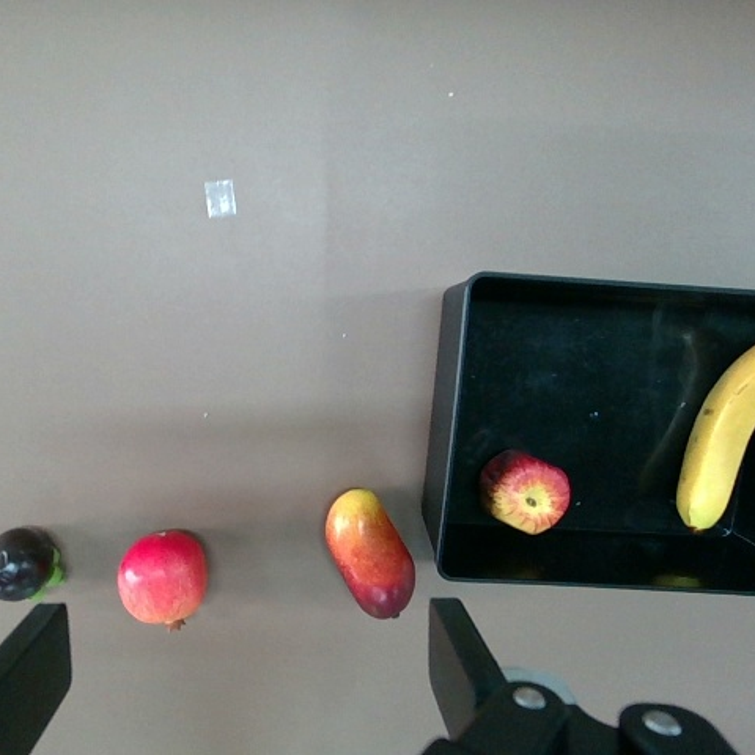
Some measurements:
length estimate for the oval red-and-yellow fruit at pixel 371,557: 113 mm
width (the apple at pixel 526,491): 75 mm
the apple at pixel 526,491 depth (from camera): 508 mm
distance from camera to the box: 558 mm
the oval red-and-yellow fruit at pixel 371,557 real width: 61 mm
